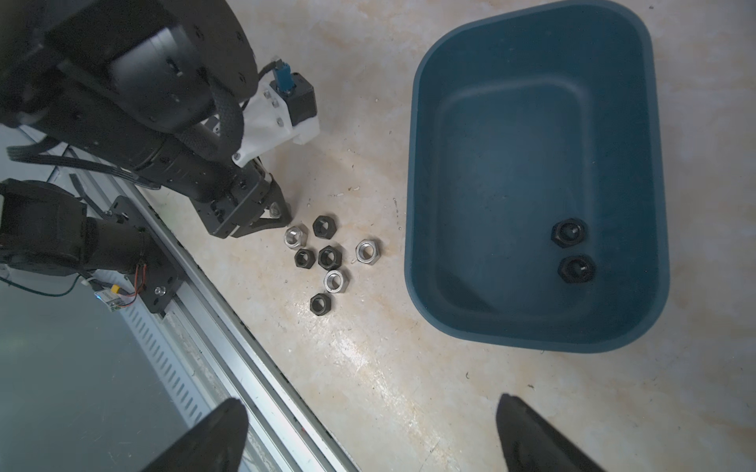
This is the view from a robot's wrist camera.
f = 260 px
If the camera photo were rotated 360 degrees, which side of the black nut at (576, 266) would the silver nut at (334, 281) appear on: left or right?
Answer: Left.
If a cloth were dragged sideways across the view toward the left, which would be the final one it met, the black nut at (576, 266) or the silver nut at (334, 281)?
Answer: The silver nut.
